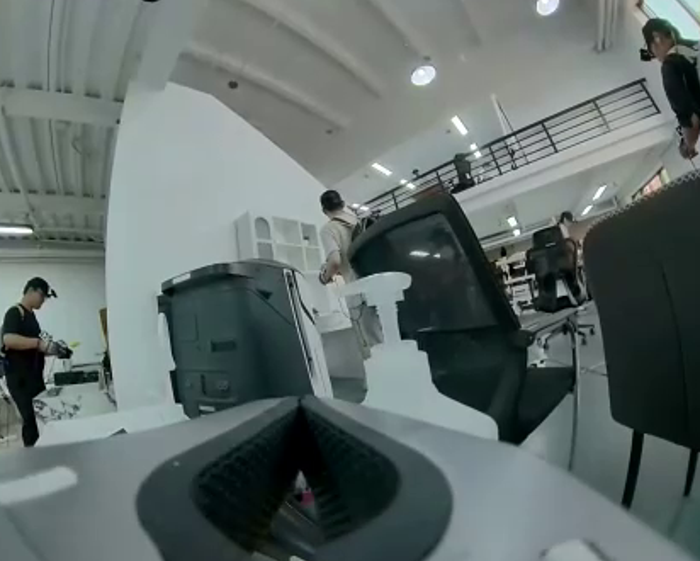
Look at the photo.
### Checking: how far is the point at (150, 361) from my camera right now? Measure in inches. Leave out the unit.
37.7

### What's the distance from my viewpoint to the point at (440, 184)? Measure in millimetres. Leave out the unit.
6013

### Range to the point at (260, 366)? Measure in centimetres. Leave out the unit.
90.6

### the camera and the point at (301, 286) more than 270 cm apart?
No

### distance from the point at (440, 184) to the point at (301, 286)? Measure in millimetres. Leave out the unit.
5827

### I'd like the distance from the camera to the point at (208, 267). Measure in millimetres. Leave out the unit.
909

